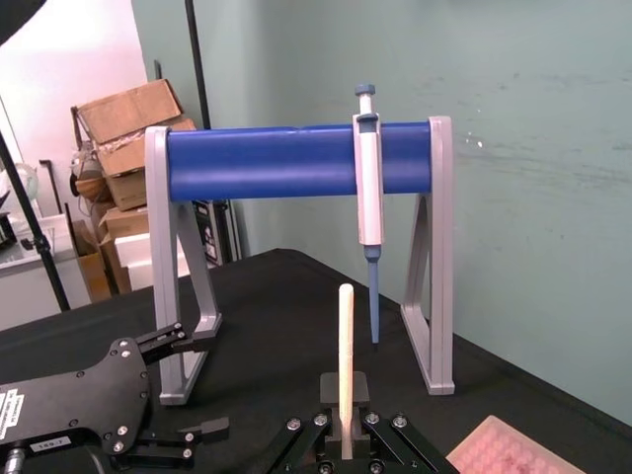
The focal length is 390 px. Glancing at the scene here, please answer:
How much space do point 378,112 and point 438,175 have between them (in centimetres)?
55.3

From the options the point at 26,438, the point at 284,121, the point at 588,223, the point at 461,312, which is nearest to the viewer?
the point at 26,438

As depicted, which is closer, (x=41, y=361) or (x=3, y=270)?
(x=41, y=361)

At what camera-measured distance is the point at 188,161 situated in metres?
0.378

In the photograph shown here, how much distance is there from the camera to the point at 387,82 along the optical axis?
0.834 meters

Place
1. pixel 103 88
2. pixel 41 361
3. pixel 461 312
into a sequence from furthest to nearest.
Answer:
1. pixel 103 88
2. pixel 461 312
3. pixel 41 361

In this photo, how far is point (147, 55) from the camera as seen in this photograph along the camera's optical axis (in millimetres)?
2128

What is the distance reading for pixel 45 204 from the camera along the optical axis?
2.129 m

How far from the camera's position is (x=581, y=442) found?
1.134ft

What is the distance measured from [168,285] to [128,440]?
0.556ft

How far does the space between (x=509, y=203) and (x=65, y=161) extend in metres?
2.302

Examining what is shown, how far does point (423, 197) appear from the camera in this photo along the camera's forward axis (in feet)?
1.405

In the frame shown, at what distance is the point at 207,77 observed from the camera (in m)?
1.569

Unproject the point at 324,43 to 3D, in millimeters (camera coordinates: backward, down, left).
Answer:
(-962, -496, -11)

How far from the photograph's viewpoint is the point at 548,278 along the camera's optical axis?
664 millimetres

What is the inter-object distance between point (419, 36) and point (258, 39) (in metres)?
0.639

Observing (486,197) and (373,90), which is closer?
(373,90)

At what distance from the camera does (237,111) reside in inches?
56.55

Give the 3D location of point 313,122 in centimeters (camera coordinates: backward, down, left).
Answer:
(-108.4, -33.6, 1.8)

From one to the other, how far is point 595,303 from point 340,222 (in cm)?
64.9

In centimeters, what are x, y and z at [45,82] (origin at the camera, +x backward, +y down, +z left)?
(-199.1, -83.2, 141.6)

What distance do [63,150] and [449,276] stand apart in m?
2.377

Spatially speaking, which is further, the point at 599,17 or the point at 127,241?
the point at 127,241
